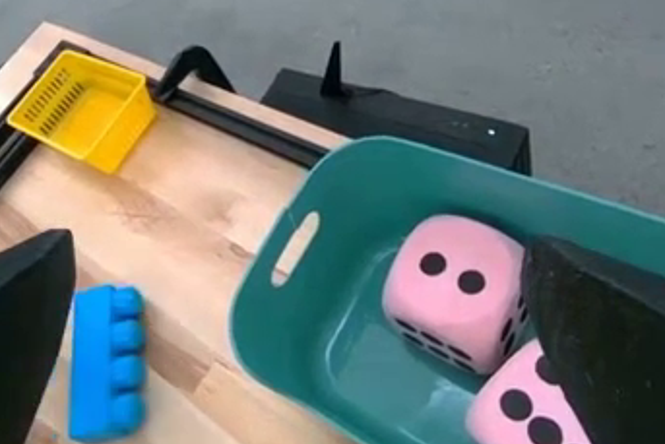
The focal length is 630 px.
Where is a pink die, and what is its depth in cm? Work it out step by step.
Position in the image: (456, 309)
Endpoints: (431, 352), (489, 227)
Size in pixels = √((489 − 431)² + (352 − 227)²) = 138 px
Actual size ≈ 9.4 cm
Depth = focal length × actual size ÷ size in pixels = 630 × 9.4 ÷ 138 = 42.9 cm
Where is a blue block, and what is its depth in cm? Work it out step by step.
Position in the image: (107, 361)
Endpoints: (105, 441), (111, 286)
Size in pixels = √((111 − 105)² + (441 − 286)²) = 155 px
Actual size ≈ 13.0 cm
Depth = focal length × actual size ÷ size in pixels = 630 × 13.0 ÷ 155 = 52.8 cm
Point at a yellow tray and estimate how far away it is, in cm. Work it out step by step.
Position in the image: (84, 111)
Endpoints: (63, 152), (108, 62)
Size in pixels = √((108 − 63)² + (152 − 62)²) = 101 px
Actual size ≈ 12.1 cm
Depth = focal length × actual size ÷ size in pixels = 630 × 12.1 ÷ 101 = 75.5 cm
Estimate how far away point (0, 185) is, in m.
0.759
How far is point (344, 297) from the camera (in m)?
0.505
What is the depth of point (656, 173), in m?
1.343
